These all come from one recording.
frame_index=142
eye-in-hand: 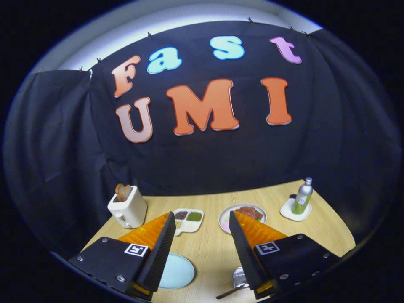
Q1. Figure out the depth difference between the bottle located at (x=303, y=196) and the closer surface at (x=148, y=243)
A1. 12 inches

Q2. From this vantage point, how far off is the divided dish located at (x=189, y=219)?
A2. 21 inches

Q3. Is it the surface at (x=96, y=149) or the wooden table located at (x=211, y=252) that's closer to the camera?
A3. the wooden table located at (x=211, y=252)

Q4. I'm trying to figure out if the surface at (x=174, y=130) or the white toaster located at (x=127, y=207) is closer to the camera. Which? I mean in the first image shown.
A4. the white toaster located at (x=127, y=207)

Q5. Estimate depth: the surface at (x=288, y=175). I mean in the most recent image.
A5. 28 inches

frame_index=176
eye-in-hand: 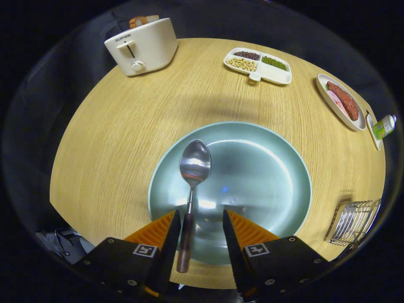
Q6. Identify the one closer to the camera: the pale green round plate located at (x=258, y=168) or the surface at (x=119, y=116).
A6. the pale green round plate located at (x=258, y=168)

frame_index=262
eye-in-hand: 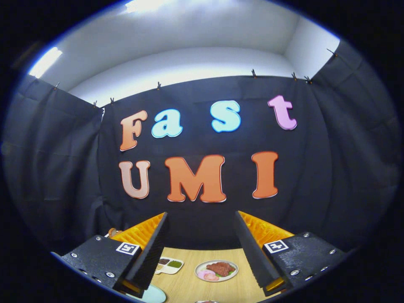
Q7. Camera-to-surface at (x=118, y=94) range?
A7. 50 inches

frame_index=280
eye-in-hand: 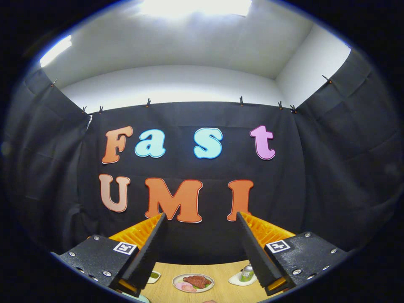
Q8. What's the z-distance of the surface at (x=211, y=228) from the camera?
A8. 27 inches

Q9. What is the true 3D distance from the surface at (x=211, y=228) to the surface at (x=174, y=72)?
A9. 85 inches

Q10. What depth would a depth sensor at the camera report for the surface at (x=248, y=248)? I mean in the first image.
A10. 3 inches

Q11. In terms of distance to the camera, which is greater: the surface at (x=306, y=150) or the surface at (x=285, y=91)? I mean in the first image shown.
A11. the surface at (x=306, y=150)

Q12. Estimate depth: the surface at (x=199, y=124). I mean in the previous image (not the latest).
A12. 32 inches

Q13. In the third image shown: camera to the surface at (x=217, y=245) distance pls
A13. 26 inches

